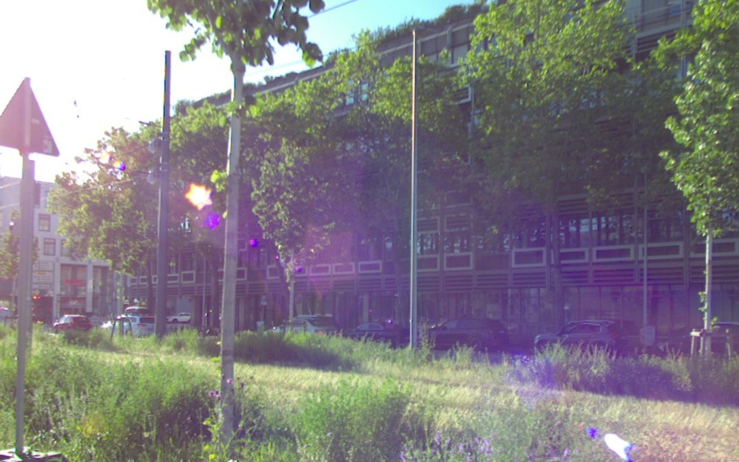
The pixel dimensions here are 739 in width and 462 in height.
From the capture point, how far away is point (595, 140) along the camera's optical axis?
3145 cm

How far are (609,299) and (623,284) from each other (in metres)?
9.99

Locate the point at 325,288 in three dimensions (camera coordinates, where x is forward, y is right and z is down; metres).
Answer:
(51.89, -3.35, 4.26)

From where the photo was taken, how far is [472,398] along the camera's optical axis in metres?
9.59

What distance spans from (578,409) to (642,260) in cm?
3019

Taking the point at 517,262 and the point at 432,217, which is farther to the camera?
the point at 432,217

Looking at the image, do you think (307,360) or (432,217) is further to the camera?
(432,217)

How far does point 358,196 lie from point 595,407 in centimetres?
3246

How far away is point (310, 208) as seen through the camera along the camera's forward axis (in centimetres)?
2016

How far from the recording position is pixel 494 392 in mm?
11013

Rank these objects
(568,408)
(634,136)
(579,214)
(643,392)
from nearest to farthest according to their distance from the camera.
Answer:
(568,408) < (643,392) < (634,136) < (579,214)

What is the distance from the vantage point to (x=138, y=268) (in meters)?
26.4

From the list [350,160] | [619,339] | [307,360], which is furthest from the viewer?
[350,160]

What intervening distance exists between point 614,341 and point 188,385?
81.9 feet

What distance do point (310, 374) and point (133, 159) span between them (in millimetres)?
38592

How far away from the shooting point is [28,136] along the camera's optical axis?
4.85m

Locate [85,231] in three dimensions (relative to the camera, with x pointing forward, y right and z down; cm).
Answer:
(5731, -2404, 2)

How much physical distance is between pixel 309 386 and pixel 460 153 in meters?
27.2

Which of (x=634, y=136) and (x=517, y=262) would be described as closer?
(x=634, y=136)

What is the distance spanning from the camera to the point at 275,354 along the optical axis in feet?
54.9

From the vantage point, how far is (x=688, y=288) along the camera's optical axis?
1387 inches

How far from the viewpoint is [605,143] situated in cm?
3151

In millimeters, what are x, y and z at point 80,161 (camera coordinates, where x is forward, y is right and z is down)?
(57367, -24283, -5640)
